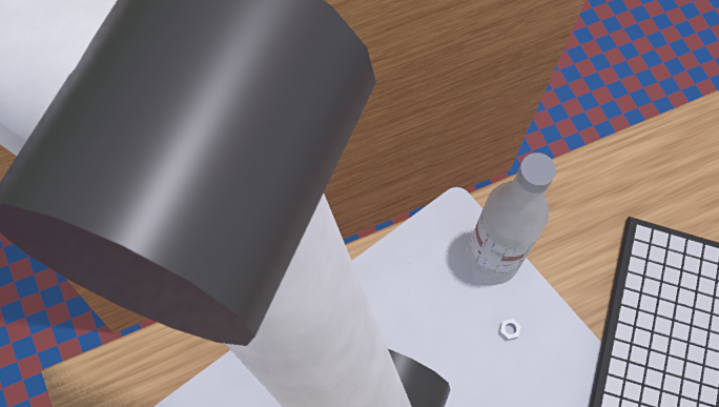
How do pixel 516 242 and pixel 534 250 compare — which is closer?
pixel 516 242

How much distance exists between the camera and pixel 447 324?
3.090 ft

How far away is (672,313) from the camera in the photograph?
936mm

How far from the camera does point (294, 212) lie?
12.52 inches

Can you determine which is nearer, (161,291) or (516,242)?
(161,291)

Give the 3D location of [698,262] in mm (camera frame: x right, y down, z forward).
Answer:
(362, 63, 958)

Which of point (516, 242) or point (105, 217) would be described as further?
point (516, 242)

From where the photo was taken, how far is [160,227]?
0.28 metres

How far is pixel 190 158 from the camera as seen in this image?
0.948 feet

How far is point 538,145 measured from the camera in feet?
6.13

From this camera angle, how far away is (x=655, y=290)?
94.5cm

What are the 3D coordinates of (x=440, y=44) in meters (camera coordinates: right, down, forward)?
(0.111, -0.216, 1.226)

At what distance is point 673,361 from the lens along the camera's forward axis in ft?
3.01

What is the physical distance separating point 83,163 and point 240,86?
0.182 feet

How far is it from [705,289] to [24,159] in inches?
31.80

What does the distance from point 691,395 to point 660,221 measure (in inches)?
7.70

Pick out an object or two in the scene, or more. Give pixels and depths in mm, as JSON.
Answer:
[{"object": "bottle", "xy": [511, 222], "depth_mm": 817}, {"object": "nut", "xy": [513, 325], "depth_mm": 938}, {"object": "keyboard", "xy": [665, 339], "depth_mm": 925}]

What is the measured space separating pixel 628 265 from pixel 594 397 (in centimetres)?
14.8
